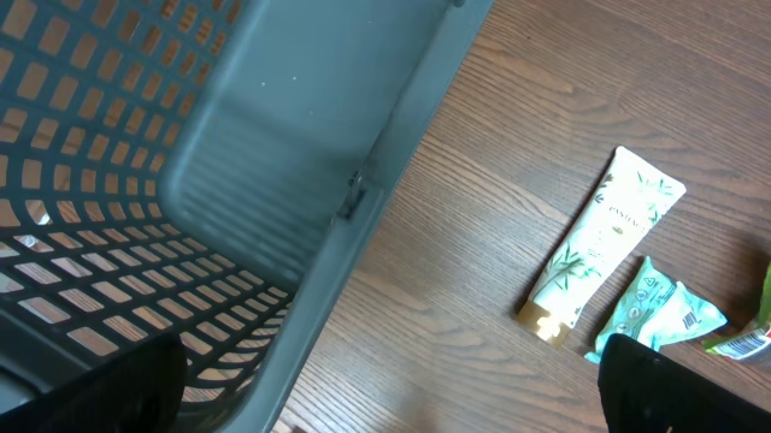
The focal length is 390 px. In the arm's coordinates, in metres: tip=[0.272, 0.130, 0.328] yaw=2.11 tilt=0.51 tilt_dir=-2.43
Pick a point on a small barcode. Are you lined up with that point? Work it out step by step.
Small barcode: at (689, 319)
Where the gripper would land: (415, 264)
Offset right in the picture ~ 0.257 m
Offset up in the picture ~ -0.045 m
Picture right, in the arm's axes = (cos(yaw), sin(yaw)) = (cos(2.11), sin(2.11)) = (-0.513, 0.858)
Picture up, in the arm's axes = (-sin(yaw), cos(yaw)) = (-0.858, -0.513)
Move = offset right * picture right + offset up * picture up = 0.257 * (-0.513, 0.858) + (-0.045) * (-0.858, -0.513) = (-0.093, 0.244) m
New position = tip + move = (0.272, 0.130) + (-0.093, 0.244) = (0.179, 0.374) m
Distance to move = sqrt((-0.093)**2 + 0.244**2) = 0.261 m
Lined up (within 0.02 m)? 0.261 >= 0.02, so no
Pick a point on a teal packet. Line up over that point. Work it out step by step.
Teal packet: at (663, 314)
Where the gripper would land: (415, 264)
Offset right in the picture ~ 0.231 m
Offset up in the picture ~ -0.040 m
Picture right, in the arm's axes = (cos(yaw), sin(yaw)) = (cos(2.11), sin(2.11)) = (-0.513, 0.858)
Picture up, in the arm's axes = (-sin(yaw), cos(yaw)) = (-0.858, -0.513)
Move = offset right * picture right + offset up * picture up = 0.231 * (-0.513, 0.858) + (-0.040) * (-0.858, -0.513) = (-0.084, 0.219) m
New position = tip + move = (0.272, 0.130) + (-0.084, 0.219) = (0.188, 0.349) m
Distance to move = sqrt((-0.084)**2 + 0.219**2) = 0.235 m
Lined up before moving (within 0.02 m)? 0.235 >= 0.02, so no
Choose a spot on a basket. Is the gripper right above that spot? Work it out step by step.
Basket: at (215, 119)
Where the gripper would land: (415, 264)
Offset right in the picture ~ -0.223 m
Offset up in the picture ~ 0.159 m
Picture right, in the arm's axes = (cos(yaw), sin(yaw)) = (cos(2.11), sin(2.11)) = (-0.513, 0.858)
Picture up, in the arm's axes = (-sin(yaw), cos(yaw)) = (-0.858, -0.513)
Move = offset right * picture right + offset up * picture up = -0.223 * (-0.513, 0.858) + 0.159 * (-0.858, -0.513) = (-0.022, -0.273) m
New position = tip + move = (0.272, 0.130) + (-0.022, -0.273) = (0.250, -0.143) m
Distance to move = sqrt((-0.022)**2 + (-0.273)**2) = 0.274 m
Lined up (within 0.02 m)? 0.274 >= 0.02, so no
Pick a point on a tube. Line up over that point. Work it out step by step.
Tube: at (639, 193)
Where the gripper would land: (415, 264)
Offset right in the picture ~ 0.222 m
Offset up in the picture ~ 0.075 m
Picture right, in the arm's axes = (cos(yaw), sin(yaw)) = (cos(2.11), sin(2.11)) = (-0.513, 0.858)
Picture up, in the arm's axes = (-sin(yaw), cos(yaw)) = (-0.858, -0.513)
Move = offset right * picture right + offset up * picture up = 0.222 * (-0.513, 0.858) + 0.075 * (-0.858, -0.513) = (-0.178, 0.152) m
New position = tip + move = (0.272, 0.130) + (-0.178, 0.152) = (0.094, 0.282) m
Distance to move = sqrt((-0.178)**2 + 0.152**2) = 0.234 m
Lined up before moving (within 0.02 m)? 0.234 >= 0.02, so no
